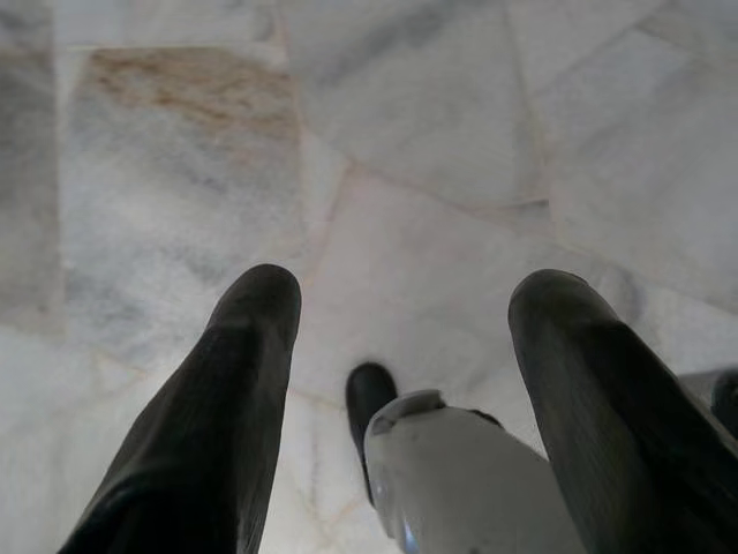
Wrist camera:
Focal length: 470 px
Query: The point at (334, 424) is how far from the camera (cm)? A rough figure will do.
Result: 64 centimetres
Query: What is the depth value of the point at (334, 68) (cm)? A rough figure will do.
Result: 65 centimetres
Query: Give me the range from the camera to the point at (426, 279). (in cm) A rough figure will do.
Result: 66 centimetres
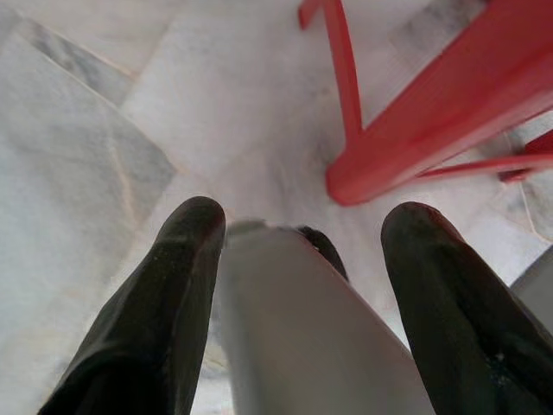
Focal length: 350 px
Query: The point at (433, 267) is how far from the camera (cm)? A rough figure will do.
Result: 7 centimetres
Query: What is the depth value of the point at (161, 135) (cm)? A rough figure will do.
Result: 55 centimetres
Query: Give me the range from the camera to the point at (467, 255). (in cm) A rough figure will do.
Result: 7 centimetres
